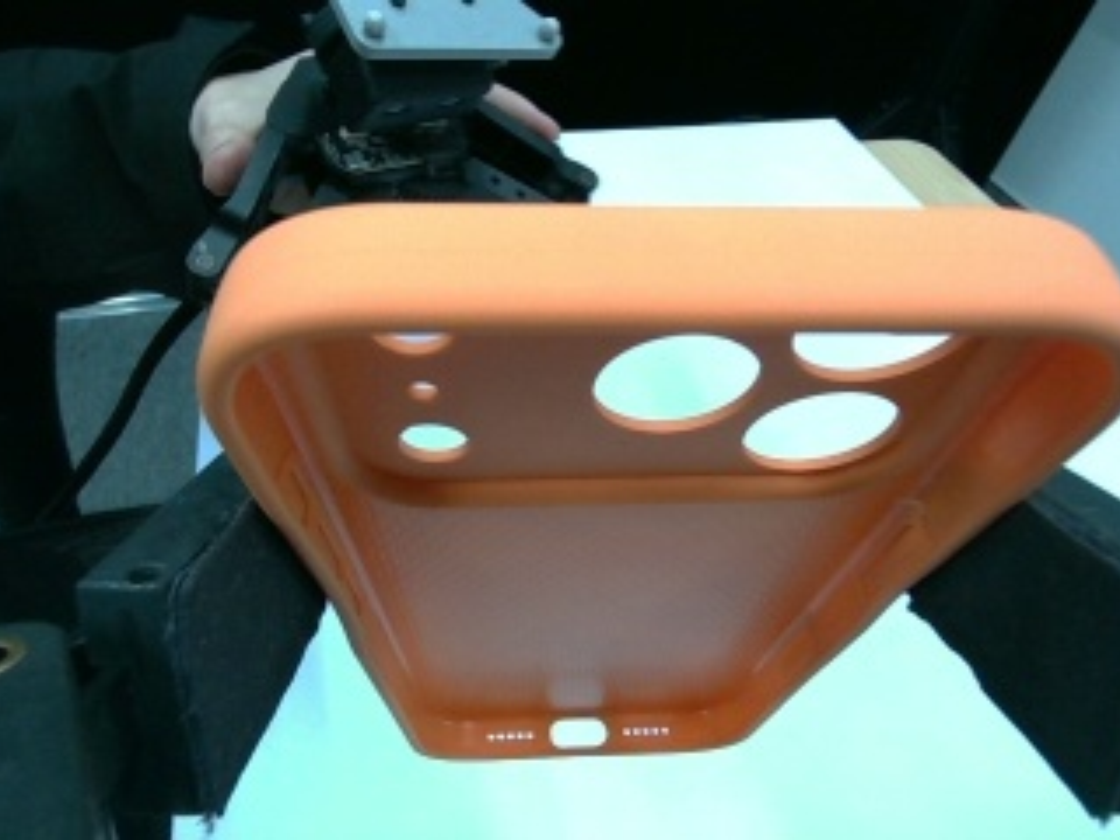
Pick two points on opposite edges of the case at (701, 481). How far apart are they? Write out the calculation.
Real size: about 7.0 cm
Endpoints: (246, 481), (1041, 481)
Size in pixels = 1041 - 246 = 795 px
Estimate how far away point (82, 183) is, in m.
0.302
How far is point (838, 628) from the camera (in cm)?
10.1
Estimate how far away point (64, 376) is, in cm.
123.5
